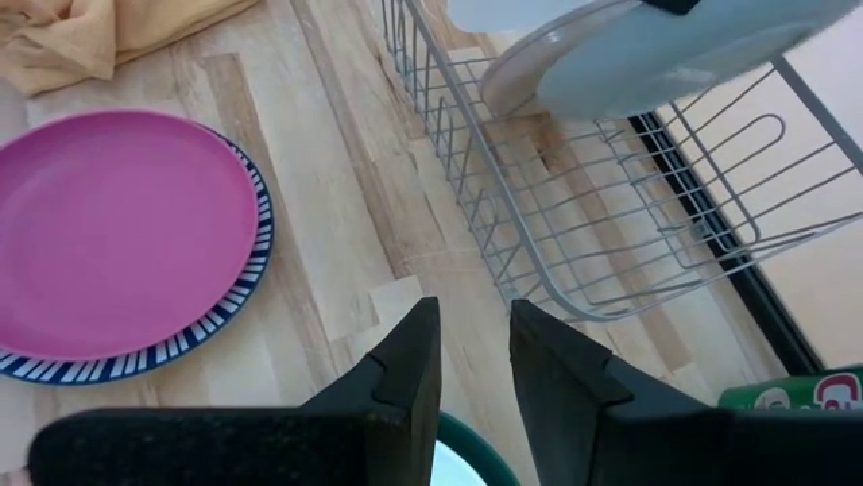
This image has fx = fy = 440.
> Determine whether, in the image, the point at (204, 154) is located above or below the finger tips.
above
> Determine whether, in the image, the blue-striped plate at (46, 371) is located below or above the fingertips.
below
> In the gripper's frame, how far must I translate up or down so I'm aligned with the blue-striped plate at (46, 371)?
114 millimeters down
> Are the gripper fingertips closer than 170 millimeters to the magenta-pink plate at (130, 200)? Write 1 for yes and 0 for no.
0
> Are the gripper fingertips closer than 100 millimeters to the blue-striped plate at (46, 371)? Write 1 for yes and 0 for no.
0
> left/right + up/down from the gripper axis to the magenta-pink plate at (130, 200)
253 millimeters left and 32 millimeters down
